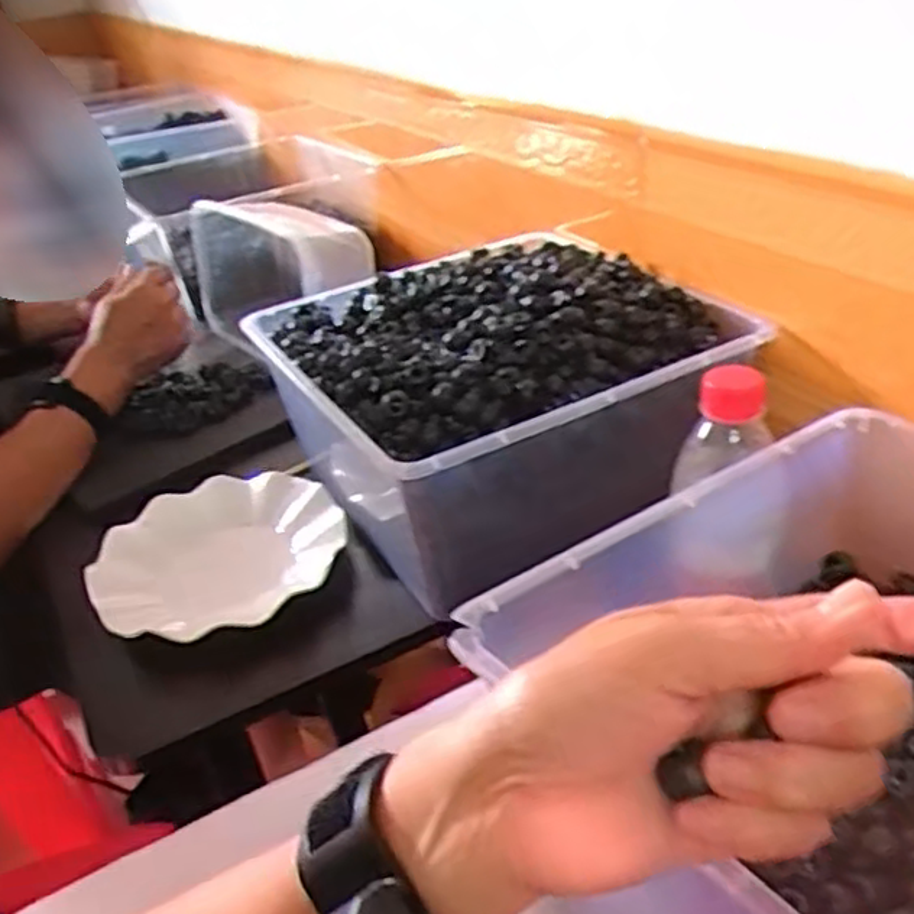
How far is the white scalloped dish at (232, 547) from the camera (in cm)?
65.7
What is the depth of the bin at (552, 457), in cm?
67.3
